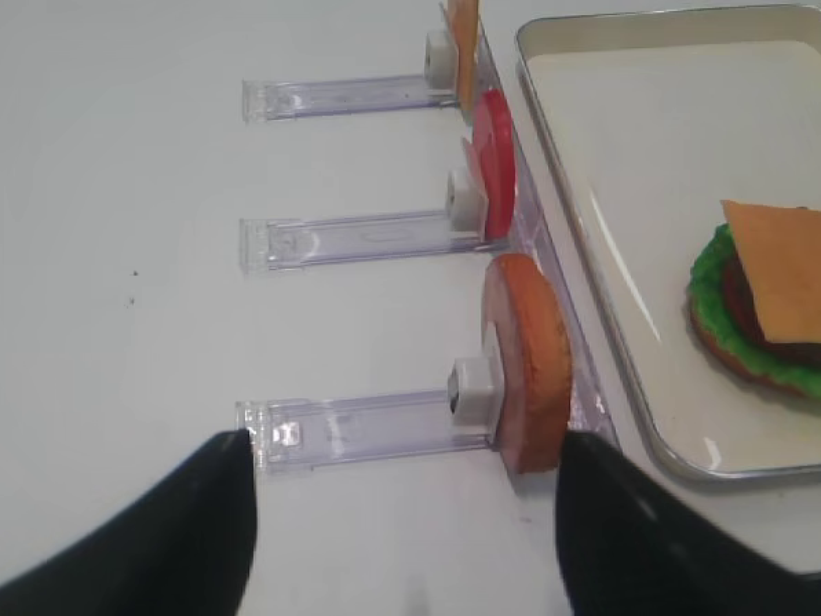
- How far away from the fingertips is the smaller speckled bun near (520,302) in inches?
- 5.8 inches
- What's the image-vertical offset of the white tray near (670,113) from the gripper's line in the wrist camera in inches?
- Up 0.7 inches
- Which way to the white tray near (670,113) from the tool tip, left or right?
- Right
